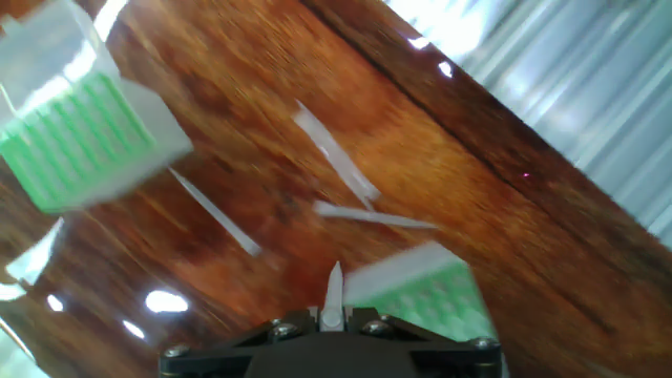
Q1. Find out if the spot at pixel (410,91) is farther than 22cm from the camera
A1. yes

